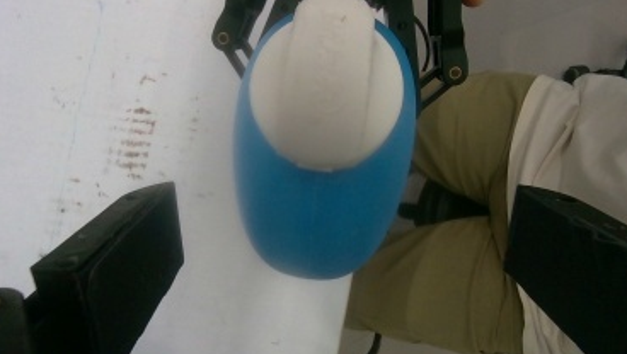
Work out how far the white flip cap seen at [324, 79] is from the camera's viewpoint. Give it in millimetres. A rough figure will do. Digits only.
74
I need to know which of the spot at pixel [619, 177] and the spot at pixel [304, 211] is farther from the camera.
spot at pixel [619, 177]
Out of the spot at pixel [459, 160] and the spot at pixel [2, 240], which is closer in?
spot at pixel [2, 240]
